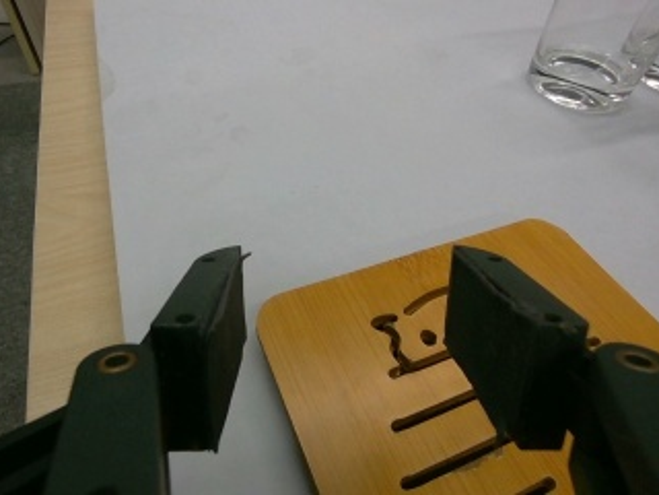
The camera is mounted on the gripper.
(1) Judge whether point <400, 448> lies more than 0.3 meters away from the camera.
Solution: no
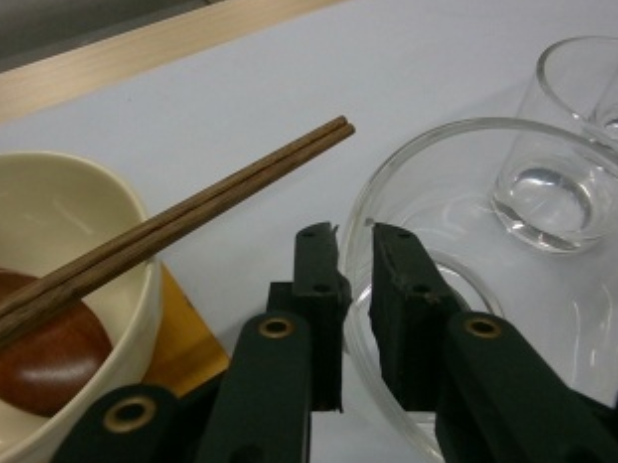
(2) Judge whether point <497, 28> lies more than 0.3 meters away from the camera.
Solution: yes
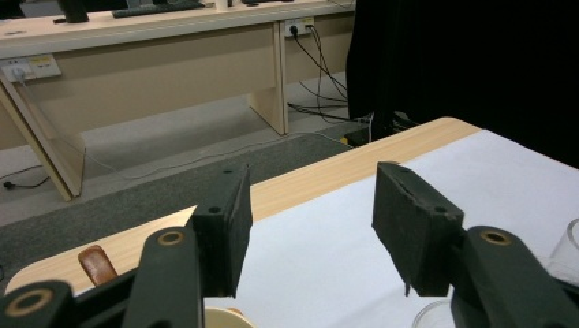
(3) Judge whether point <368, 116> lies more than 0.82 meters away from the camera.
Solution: yes
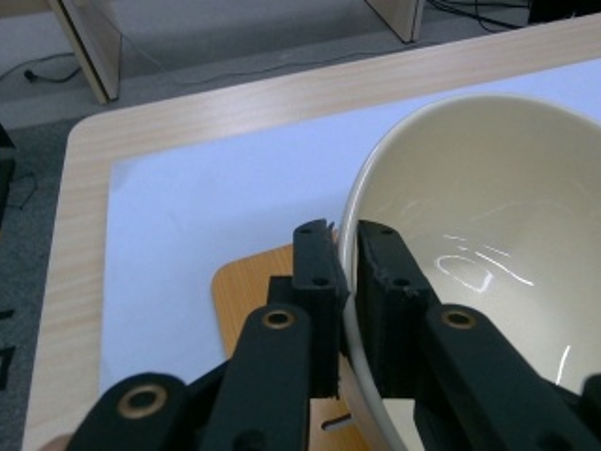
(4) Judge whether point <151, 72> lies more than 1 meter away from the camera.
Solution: yes
